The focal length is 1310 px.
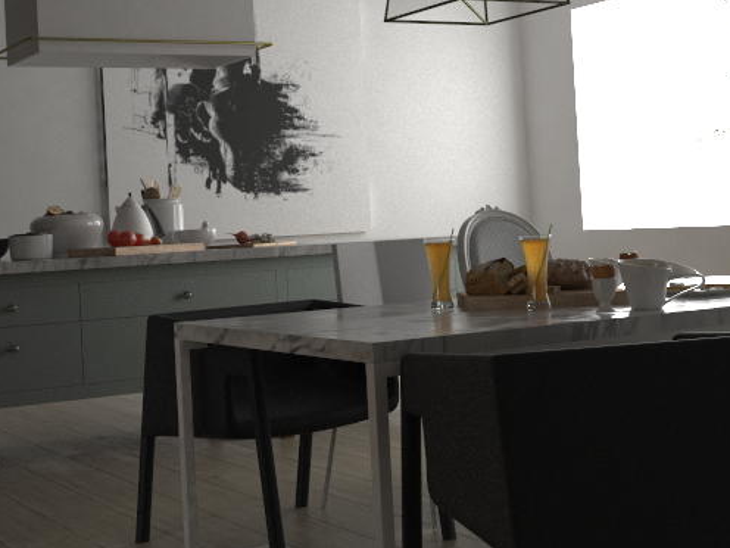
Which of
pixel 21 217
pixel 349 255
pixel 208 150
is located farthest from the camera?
pixel 208 150

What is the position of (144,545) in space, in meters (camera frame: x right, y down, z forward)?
(-0.56, 0.69, 3.34)

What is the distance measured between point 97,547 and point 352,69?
14.2 feet

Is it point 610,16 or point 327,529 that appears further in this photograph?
point 610,16

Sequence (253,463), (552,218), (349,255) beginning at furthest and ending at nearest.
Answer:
(552,218) > (253,463) > (349,255)

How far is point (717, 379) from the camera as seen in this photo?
205 centimetres

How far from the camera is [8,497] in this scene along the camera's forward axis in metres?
4.03

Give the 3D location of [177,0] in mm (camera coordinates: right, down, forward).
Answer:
(-727, -1059, 4978)

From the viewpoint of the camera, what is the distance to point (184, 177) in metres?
6.68

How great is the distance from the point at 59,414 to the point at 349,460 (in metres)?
1.92

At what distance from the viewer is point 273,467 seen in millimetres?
2969

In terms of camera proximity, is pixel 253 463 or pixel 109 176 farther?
pixel 109 176

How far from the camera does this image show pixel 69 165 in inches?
252

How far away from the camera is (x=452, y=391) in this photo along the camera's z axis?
6.93 feet

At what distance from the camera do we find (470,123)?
770cm

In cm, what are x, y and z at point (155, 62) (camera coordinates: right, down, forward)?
(-87, -88, 535)

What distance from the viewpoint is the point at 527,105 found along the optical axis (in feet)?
25.9

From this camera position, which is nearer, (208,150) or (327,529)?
(327,529)

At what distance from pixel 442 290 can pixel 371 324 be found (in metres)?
0.39

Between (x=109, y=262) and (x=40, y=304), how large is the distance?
0.90 ft

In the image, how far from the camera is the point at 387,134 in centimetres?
739

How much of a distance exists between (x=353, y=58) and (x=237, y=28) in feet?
7.10

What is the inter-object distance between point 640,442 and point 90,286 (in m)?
2.87
